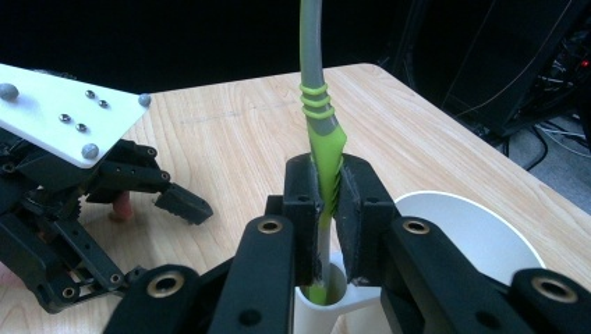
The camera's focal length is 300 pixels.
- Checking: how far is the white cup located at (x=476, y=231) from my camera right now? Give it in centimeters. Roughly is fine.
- 17 cm
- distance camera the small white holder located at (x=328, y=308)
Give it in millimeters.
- 106 mm
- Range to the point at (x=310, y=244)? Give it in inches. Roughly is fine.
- 3 in
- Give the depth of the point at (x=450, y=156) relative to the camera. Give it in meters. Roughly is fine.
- 0.35 m
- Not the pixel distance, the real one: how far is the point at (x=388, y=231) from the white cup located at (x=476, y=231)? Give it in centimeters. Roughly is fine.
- 12 cm
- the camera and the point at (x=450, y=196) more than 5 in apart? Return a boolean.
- True
